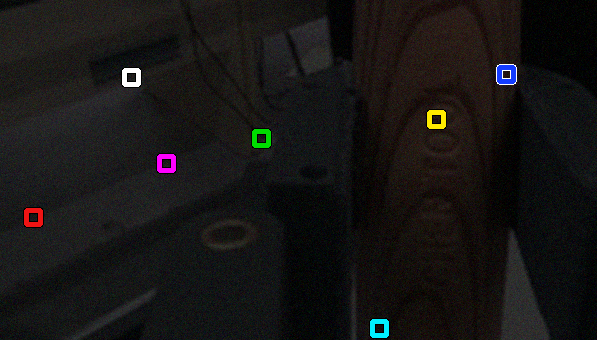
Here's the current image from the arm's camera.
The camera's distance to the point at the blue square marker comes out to 0.10m.
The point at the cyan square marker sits 0.11m from the camera.
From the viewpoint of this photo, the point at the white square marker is 1.56m away.
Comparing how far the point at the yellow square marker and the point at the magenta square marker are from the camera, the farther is the point at the magenta square marker.
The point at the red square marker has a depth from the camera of 1.72m.
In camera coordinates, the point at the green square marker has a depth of 1.81m.
